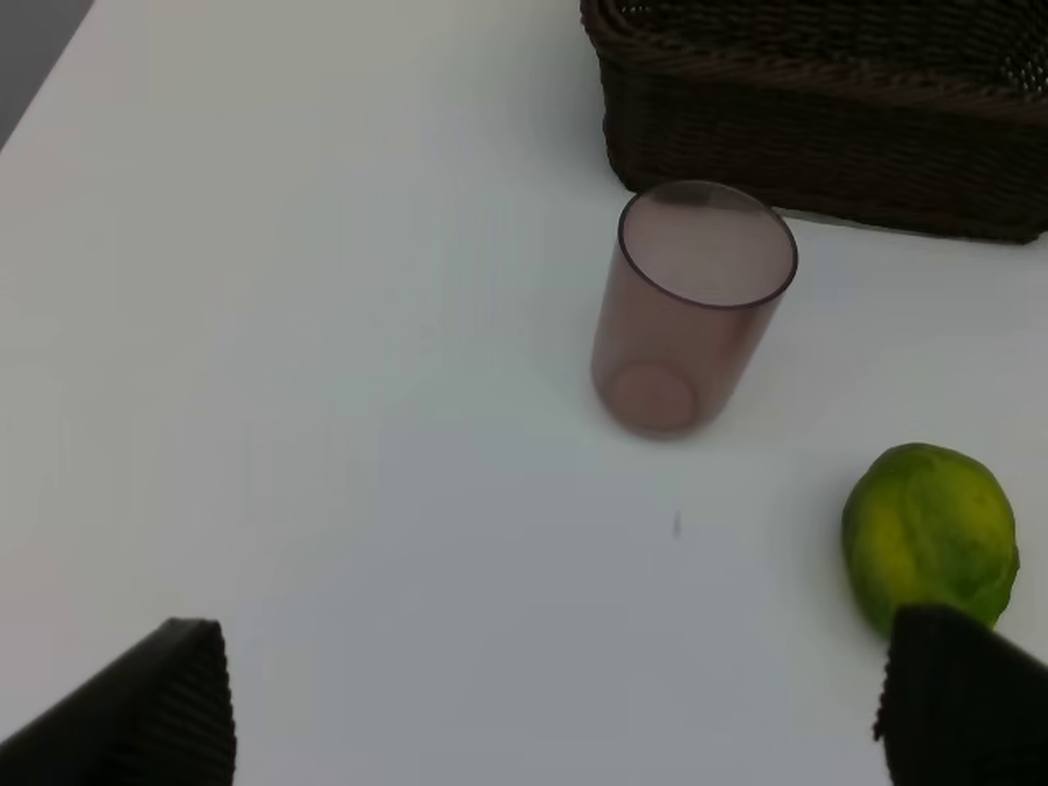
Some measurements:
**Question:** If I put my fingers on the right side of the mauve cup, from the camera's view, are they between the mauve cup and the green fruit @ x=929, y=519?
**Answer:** Yes.

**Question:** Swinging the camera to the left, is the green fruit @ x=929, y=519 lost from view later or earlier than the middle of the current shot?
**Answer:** Earlier.

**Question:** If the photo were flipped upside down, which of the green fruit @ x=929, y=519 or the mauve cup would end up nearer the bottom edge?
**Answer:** The mauve cup.

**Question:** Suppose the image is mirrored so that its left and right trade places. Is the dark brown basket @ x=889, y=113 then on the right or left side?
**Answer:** Left.

